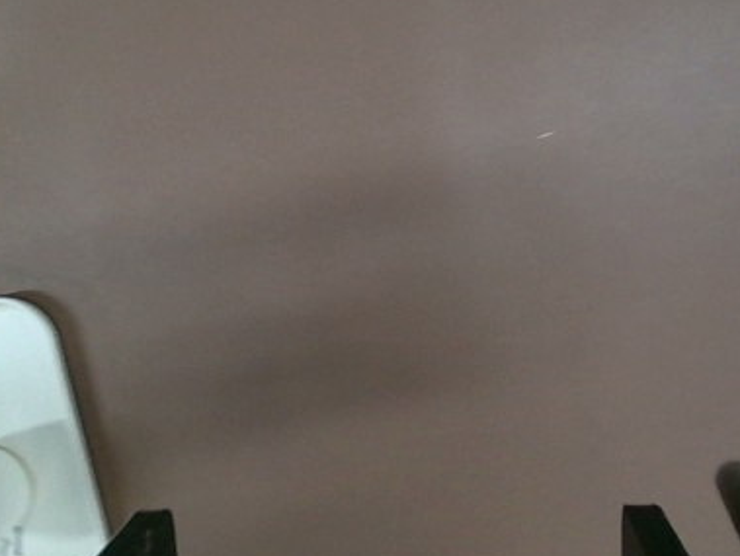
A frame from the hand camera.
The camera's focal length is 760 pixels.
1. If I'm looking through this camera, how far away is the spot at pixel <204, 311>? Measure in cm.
47.4
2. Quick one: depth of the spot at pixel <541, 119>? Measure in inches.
16.6
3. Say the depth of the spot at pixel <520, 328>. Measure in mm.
442
